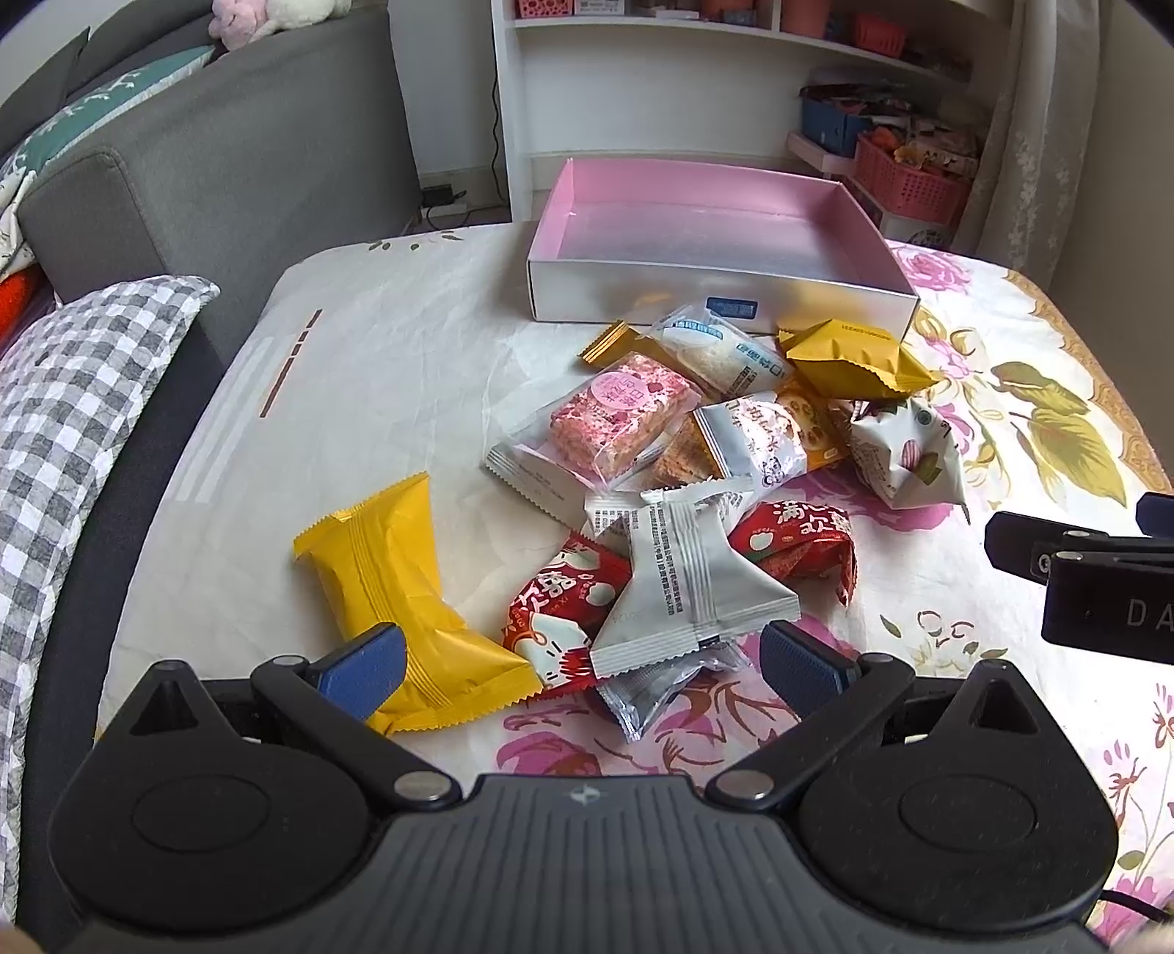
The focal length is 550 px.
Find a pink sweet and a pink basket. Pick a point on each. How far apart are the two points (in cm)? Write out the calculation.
Pink sweet: at (621, 412), depth ~ 24.0 cm
Pink basket: at (910, 194), depth ~ 75.1 cm
Offset in the image plane ~ 78.2 cm
Depth offset = 75.1 - 24.0 = 51.1 cm
Distance = sqrt(offset in the image plane**2 + depth offset**2) = sqrt(78.2**2 + 51.1**2) = 93.4 cm
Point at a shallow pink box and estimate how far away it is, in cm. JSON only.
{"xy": [633, 240], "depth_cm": 39.5}
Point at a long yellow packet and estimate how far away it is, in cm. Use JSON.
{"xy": [853, 362], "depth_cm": 21.4}
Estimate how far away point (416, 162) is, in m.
1.005
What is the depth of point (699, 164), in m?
0.403
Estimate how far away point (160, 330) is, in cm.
30.6
